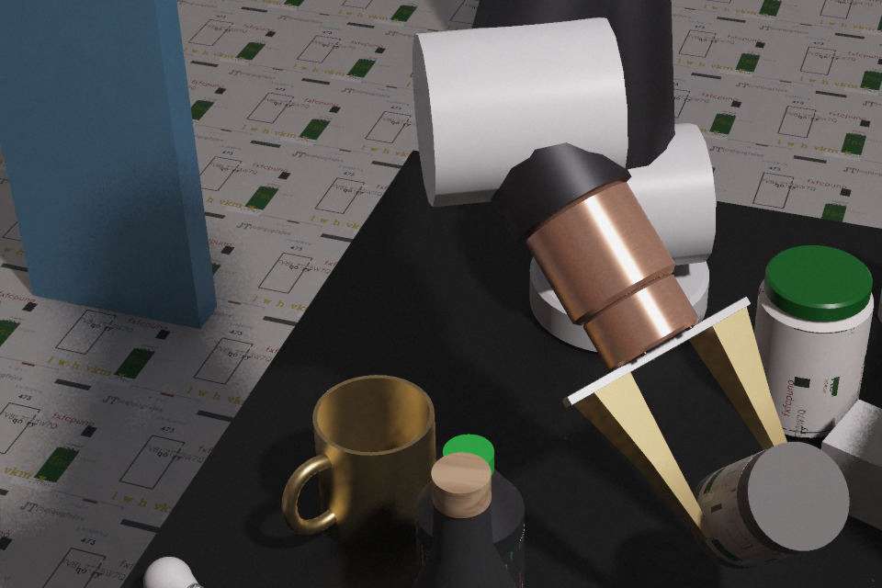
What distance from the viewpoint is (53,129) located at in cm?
247.6

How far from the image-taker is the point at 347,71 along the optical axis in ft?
10.70

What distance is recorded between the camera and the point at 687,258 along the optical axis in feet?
4.13

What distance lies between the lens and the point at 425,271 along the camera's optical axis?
137.0 centimetres

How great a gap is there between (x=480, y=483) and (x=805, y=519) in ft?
0.69

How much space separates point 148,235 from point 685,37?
4.245 feet

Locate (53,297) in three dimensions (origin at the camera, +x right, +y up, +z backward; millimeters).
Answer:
(-619, -5, -2688)

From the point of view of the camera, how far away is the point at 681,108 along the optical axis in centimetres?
311.8

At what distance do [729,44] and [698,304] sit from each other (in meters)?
2.12

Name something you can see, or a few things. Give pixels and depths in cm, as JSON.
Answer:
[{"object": "mug", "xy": [367, 481], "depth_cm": 107.9}, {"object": "bottle", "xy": [772, 505], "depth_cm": 93.3}]

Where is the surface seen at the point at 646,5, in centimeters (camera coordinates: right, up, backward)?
(14.5, 20.5, -119.1)

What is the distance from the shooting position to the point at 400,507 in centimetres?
109.7

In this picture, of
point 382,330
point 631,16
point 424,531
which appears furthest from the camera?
point 382,330

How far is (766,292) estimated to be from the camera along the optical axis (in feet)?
3.79

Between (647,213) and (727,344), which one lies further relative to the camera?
(647,213)

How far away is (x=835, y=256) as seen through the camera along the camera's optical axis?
1167 millimetres

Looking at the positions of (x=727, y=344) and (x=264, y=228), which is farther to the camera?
(x=264, y=228)

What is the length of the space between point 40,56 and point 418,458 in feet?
4.92
